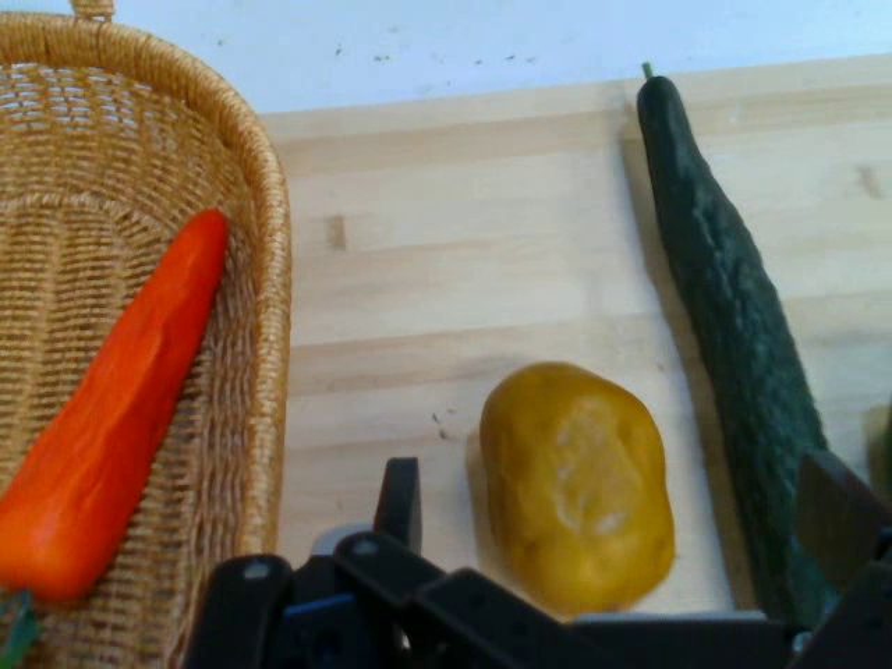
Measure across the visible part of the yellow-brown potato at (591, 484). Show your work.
True span ~ 6.1 cm
Edges: (487, 500), (665, 474)
Span in the image = sqrt((665 - 487)**2 + (500 - 474)**2) = 180 px
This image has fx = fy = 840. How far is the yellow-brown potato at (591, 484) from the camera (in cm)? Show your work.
Distance from the camera = focal length * true span / span in the image = 840 * 6.1 / 180 = 28.5 cm
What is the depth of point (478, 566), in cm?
31.3
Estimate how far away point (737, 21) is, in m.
0.459
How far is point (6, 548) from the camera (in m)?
0.278
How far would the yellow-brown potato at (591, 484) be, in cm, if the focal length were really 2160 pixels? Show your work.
Distance from the camera = focal length * true span / span in the image = 2160 * 6.1 / 180 = 73.2 cm
